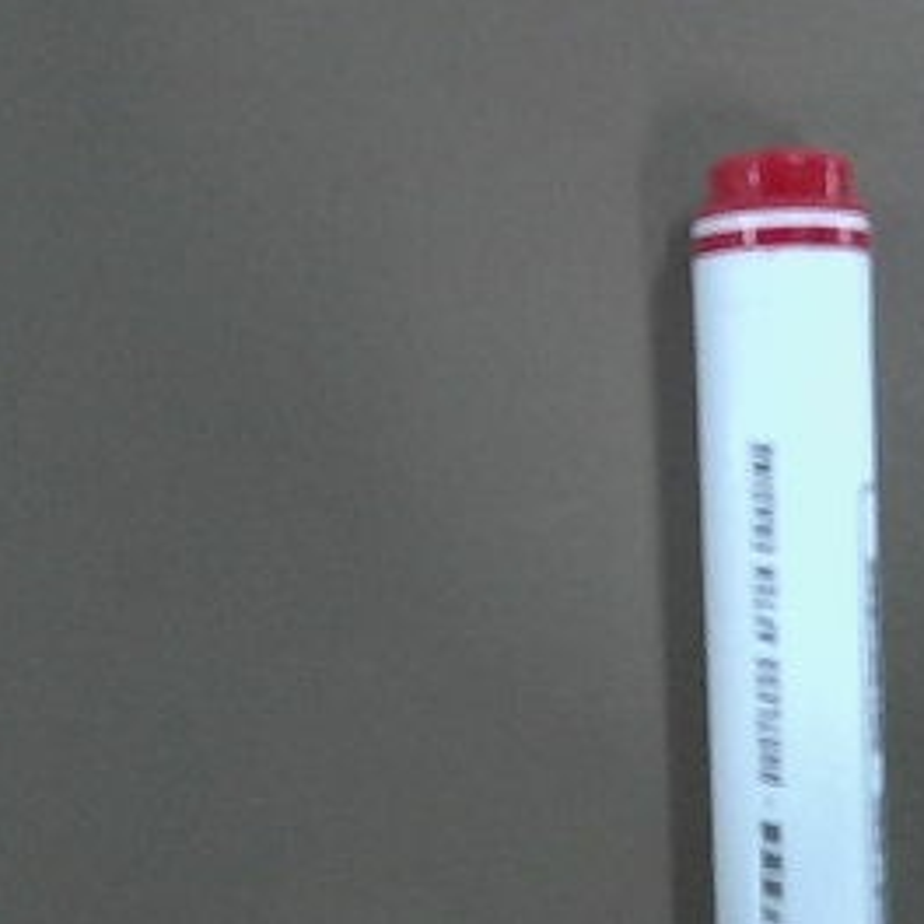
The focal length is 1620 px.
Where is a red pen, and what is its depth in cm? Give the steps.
Position in the image: (789, 733)
Edge pixels: (705, 741), (883, 737)
Span in the image = √((883 - 705)² + (741 - 737)²) = 178 px
True span ≈ 1.6 cm
Distance = focal length · true span / span in the image = 1620 · 1.6 / 178 = 14.6 cm
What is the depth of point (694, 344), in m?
0.155
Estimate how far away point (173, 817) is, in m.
0.155
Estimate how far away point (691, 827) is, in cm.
15.6
